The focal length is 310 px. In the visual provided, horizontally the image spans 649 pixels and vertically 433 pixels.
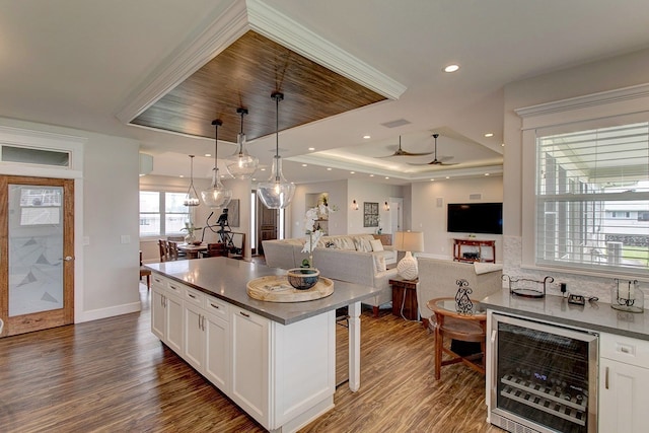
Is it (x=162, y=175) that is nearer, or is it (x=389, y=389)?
(x=389, y=389)

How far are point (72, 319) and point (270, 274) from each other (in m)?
3.27

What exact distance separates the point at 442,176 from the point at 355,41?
8.27 meters

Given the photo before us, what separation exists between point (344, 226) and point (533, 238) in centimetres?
748

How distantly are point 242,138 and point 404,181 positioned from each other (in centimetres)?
810

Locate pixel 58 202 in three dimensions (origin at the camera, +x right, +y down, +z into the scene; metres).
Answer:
(-3.70, -0.20, 4.26)

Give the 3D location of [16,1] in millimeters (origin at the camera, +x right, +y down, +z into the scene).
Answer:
(-1753, -1225, 1746)

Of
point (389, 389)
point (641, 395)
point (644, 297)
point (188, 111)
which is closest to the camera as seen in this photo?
point (641, 395)

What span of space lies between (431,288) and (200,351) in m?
2.72

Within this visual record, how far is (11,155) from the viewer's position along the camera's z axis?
3926 millimetres

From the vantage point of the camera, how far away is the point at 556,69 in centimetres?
249

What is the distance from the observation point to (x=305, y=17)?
188 centimetres

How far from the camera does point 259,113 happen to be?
3.40m

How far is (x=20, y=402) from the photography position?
99.3 inches

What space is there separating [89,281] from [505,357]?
17.2 ft

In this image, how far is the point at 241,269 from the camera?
11.6 feet

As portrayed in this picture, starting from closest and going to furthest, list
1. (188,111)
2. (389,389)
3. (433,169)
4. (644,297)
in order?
1. (644,297)
2. (389,389)
3. (188,111)
4. (433,169)

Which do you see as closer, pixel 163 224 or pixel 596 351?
pixel 596 351

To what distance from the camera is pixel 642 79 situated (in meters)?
2.20

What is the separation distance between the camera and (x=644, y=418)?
5.59 feet

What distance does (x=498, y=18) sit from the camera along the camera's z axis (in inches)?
73.8

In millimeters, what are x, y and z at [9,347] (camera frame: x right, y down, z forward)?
(-3652, 1517, 3555)

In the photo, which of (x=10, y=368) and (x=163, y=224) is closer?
(x=10, y=368)
